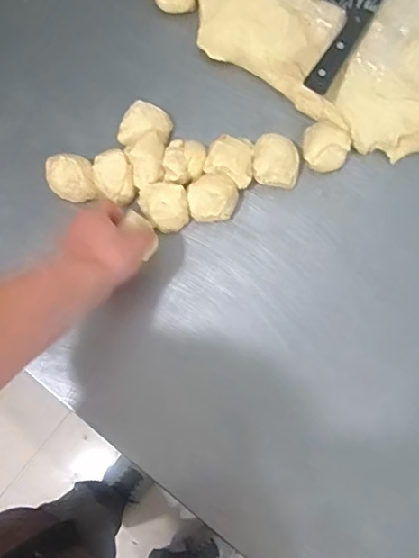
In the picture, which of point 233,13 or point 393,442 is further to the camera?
point 233,13

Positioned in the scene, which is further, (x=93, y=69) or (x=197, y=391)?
(x=93, y=69)

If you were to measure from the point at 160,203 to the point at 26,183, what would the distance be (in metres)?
0.185

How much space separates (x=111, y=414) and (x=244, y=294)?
216mm

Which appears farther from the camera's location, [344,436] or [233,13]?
[233,13]

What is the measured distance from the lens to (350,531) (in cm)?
53.7

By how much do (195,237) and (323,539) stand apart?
0.375 meters

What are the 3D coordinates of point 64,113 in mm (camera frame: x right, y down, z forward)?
(-191, -215, 677)

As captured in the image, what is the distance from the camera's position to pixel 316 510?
55.6cm

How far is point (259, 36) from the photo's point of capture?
0.653m

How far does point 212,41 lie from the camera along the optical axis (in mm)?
673

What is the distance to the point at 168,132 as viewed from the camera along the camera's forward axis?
0.650 m

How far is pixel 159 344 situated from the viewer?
61.3cm

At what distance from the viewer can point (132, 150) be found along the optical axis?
2.014 feet

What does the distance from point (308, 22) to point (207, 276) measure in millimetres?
325

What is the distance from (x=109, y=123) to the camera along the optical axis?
0.690 meters

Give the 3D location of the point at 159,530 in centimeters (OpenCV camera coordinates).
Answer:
(-13.1, 65.1, 126.1)

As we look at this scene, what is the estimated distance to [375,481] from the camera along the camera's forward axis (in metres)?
0.552

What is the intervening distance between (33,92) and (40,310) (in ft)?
1.236

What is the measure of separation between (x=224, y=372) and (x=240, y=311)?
7.7 cm

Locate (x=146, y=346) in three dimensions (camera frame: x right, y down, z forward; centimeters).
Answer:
(-7.7, 8.2, 60.8)
